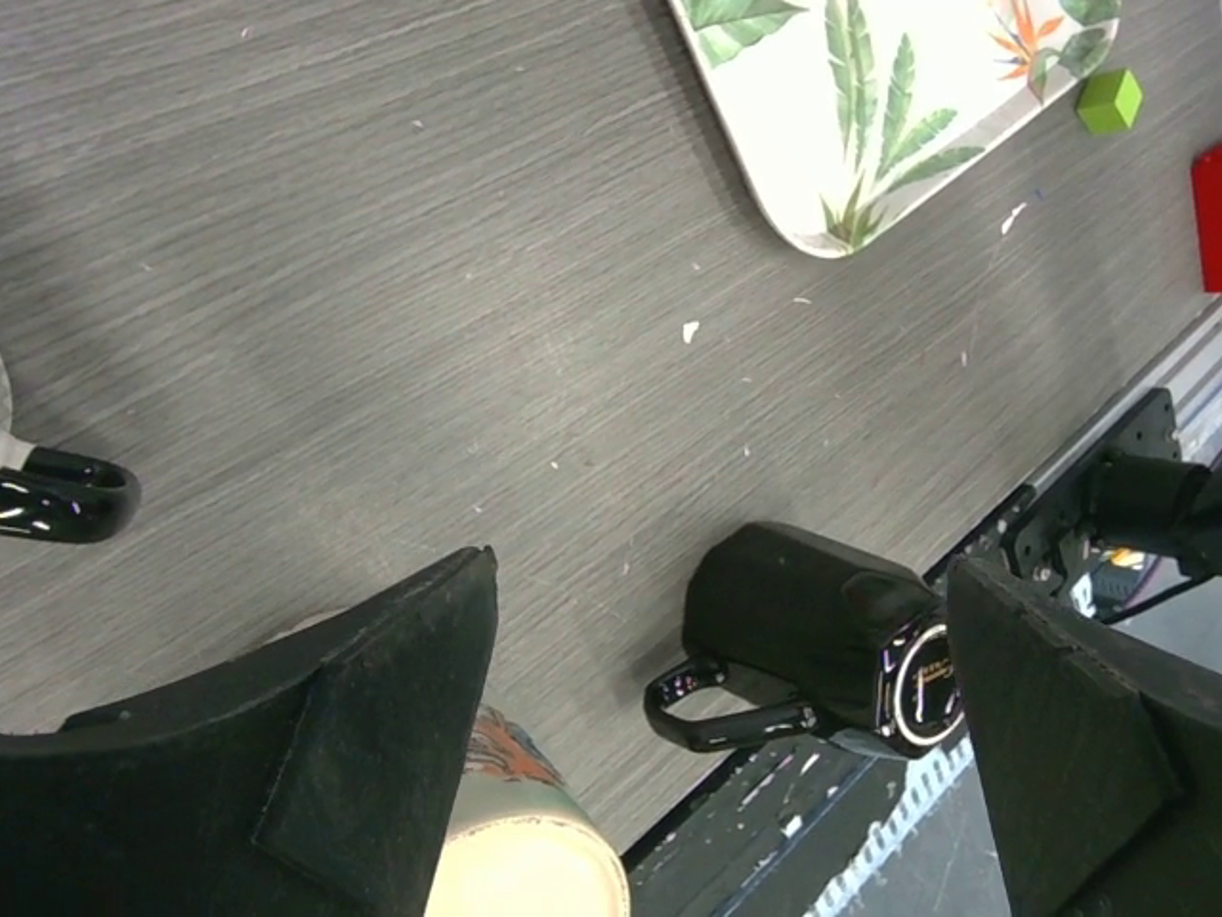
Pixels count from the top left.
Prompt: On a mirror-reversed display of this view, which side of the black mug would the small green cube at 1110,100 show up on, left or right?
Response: Left

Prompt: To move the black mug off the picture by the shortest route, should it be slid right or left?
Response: Right

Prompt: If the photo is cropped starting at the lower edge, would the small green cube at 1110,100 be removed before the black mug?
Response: No

